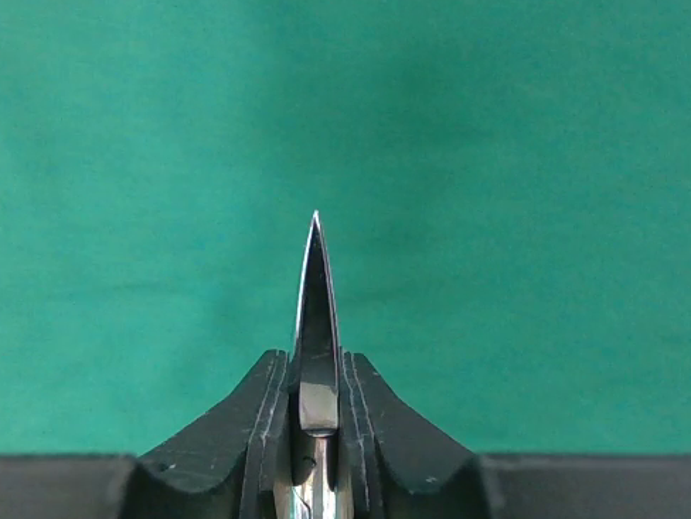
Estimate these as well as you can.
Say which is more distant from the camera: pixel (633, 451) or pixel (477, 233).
pixel (633, 451)

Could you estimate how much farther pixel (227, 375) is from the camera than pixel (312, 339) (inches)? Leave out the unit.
5.1

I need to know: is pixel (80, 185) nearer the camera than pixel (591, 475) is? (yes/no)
no

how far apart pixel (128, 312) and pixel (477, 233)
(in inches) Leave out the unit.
5.7

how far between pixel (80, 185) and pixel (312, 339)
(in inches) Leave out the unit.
5.0

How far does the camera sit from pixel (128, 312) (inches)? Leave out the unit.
8.7

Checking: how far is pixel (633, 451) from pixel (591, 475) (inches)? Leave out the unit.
13.1

